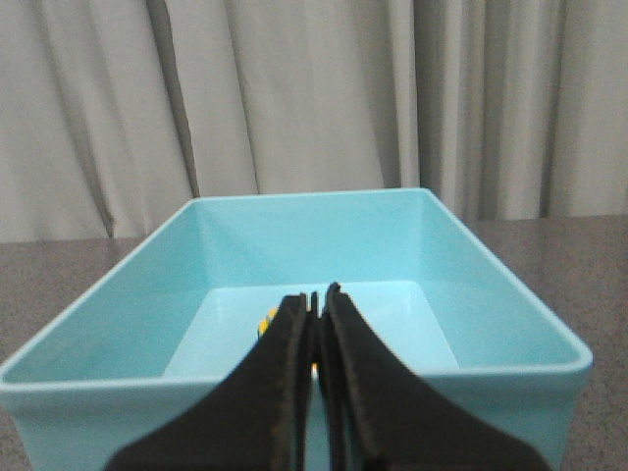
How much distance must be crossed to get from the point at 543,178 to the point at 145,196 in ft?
1.90

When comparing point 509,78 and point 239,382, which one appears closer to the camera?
point 239,382

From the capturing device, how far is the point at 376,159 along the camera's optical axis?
691 mm

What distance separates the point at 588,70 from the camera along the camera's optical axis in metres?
0.66

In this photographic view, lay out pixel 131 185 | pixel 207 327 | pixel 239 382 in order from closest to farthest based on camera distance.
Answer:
pixel 239 382 → pixel 207 327 → pixel 131 185

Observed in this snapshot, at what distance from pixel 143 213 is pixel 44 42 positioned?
0.842ft

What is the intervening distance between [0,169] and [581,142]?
82.4cm

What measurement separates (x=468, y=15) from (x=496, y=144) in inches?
7.40

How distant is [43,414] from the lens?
0.622 ft

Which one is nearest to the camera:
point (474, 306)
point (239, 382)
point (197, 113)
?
point (239, 382)

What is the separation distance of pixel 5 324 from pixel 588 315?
53.9cm

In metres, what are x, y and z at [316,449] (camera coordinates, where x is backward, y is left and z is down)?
(-0.208, -0.001, 0.101)

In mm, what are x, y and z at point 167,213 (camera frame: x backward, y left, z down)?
(-699, 214, 0)

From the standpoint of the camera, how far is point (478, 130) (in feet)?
2.32

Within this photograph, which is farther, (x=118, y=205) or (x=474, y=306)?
(x=118, y=205)

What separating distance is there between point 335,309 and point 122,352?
23.8 centimetres

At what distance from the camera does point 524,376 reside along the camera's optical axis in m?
0.18

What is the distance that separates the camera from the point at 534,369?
18.1cm

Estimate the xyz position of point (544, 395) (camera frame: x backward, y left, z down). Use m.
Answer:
(-0.184, -0.087, 0.069)

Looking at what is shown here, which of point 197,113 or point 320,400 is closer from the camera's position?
point 320,400

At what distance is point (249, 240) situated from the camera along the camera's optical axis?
49.3 centimetres

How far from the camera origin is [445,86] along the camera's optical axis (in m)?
0.67

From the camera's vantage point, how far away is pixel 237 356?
38.2cm
